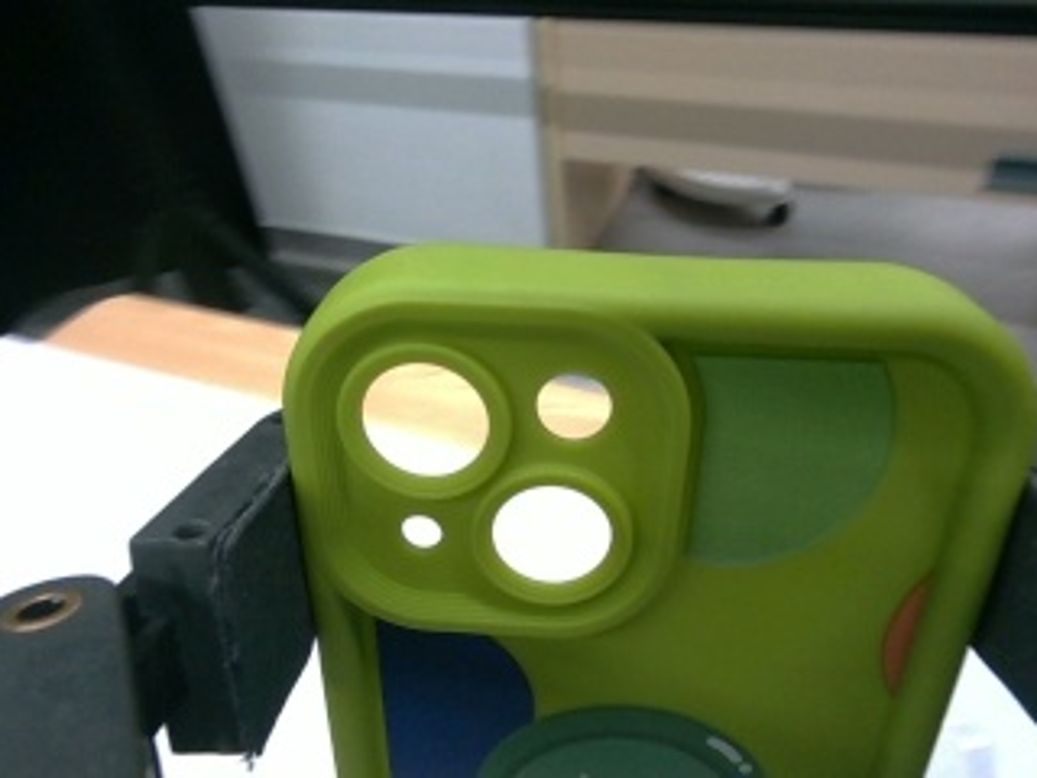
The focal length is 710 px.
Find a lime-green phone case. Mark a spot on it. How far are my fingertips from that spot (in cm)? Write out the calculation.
Where the fingertips would meet: pixel (617, 429), depth ≈ 11.2 cm
Lime-green phone case: pixel (795, 478), depth ≈ 7.2 cm
Ahead = object depth - fingertip depth = 7.2 - 11.2 = -4.0 cm
Right of the fingertips ≈ 1.5 cm
Down from the fingertips ≈ 0.3 cm
Straight-line distance = √(ahead² + right² + down²) = √((-4.0)² + 1.5² + 0.3²) = 4.3 cm
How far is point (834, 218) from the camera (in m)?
1.856
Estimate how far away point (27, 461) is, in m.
0.444
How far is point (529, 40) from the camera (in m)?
1.293
